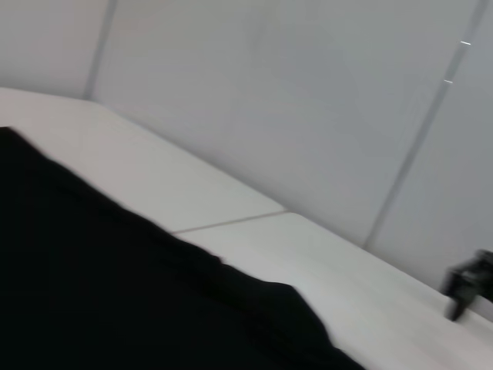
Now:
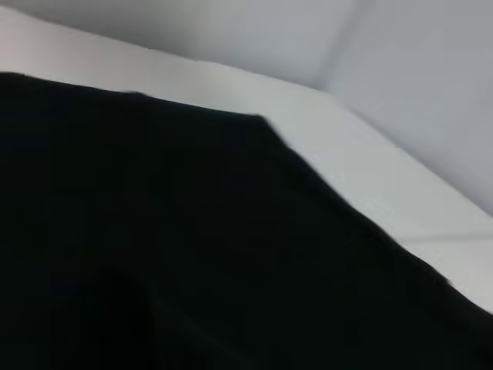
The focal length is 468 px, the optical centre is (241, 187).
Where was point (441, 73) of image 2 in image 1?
[193, 71]
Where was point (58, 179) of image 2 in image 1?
out of view
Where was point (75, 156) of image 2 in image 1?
out of view
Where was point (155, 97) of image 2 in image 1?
out of view
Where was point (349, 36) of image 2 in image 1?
[102, 42]
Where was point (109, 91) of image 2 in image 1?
out of view
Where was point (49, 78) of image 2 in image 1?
out of view
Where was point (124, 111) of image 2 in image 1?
out of view
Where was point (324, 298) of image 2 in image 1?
[63, 301]
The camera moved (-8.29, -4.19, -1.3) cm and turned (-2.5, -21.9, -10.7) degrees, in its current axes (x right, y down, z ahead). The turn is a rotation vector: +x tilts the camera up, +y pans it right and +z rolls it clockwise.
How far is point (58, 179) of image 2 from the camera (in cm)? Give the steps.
Match in image 1: out of view, so can't triangulate
Depth ~ 42.1 cm
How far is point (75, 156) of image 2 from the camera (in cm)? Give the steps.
Match in image 1: out of view, so can't triangulate
Depth ~ 46.2 cm
